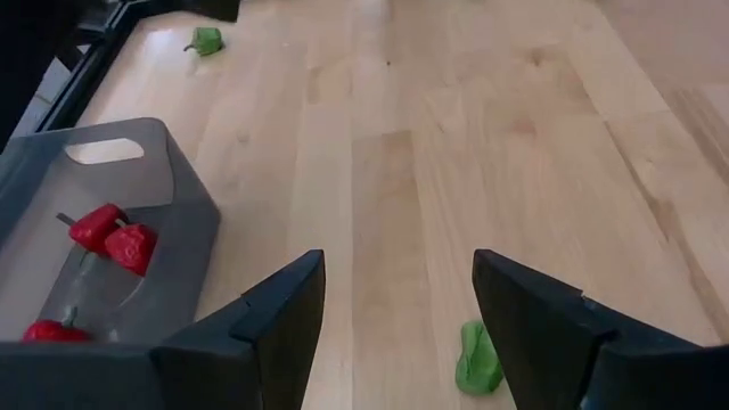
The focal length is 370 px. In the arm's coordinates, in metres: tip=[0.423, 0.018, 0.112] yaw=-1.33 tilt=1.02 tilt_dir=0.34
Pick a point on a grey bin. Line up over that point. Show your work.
Grey bin: pixel (134, 308)
Spot straight below the gripper: (423, 371)
Gap right in the picture: about -0.140 m
Gap up in the picture: about 0.023 m
Picture right, in the arm's axes = (cos(yaw), sin(yaw)) = (cos(-1.33), sin(-1.33)) = (0.238, -0.971)
Picture up, in the arm's axes = (-sin(yaw), cos(yaw)) = (0.971, 0.238)
Move = gap right * picture right + gap up * picture up = -0.140 * (0.238, -0.971) + 0.023 * (0.971, 0.238) = (-0.011, 0.141) m
New position = tip + move = (0.423, 0.018) + (-0.011, 0.141) = (0.412, 0.159) m
Distance to move = sqrt((-0.011)^2 + 0.141^2) = 0.141 m
Lined up before moving (within 0.02 m)? 0.141 >= 0.02, so no
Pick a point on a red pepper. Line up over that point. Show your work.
Red pepper: pixel (130, 243)
Spot straight below the gripper: (423, 371)
Gap right in the picture: about -0.188 m
Gap up in the picture: about 0.083 m
Picture right, in the arm's axes = (cos(yaw), sin(yaw)) = (cos(-1.33), sin(-1.33)) = (0.238, -0.971)
Picture up, in the arm's axes = (-sin(yaw), cos(yaw)) = (0.971, 0.238)
Move = gap right * picture right + gap up * picture up = -0.188 * (0.238, -0.971) + 0.083 * (0.971, 0.238) = (0.036, 0.202) m
New position = tip + move = (0.423, 0.018) + (0.036, 0.202) = (0.459, 0.220) m
Distance to move = sqrt(0.036^2 + 0.202^2) = 0.205 m
Lined up before moving (within 0.02 m)? 0.205 >= 0.02, so no
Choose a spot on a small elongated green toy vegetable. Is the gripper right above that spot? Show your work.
Small elongated green toy vegetable: pixel (206, 43)
Spot straight below the gripper: (423, 371)
Gap right in the picture: about -0.205 m
Gap up in the picture: about 0.345 m
Picture right, in the arm's axes = (cos(yaw), sin(yaw)) = (cos(-1.33), sin(-1.33)) = (0.238, -0.971)
Picture up, in the arm's axes = (-sin(yaw), cos(yaw)) = (0.971, 0.238)
Move = gap right * picture right + gap up * picture up = -0.205 * (0.238, -0.971) + 0.345 * (0.971, 0.238) = (0.286, 0.281) m
New position = tip + move = (0.423, 0.018) + (0.286, 0.281) = (0.709, 0.299) m
Distance to move = sqrt(0.286^2 + 0.281^2) = 0.401 m
Lined up (within 0.02 m)? 0.401 >= 0.02, so no
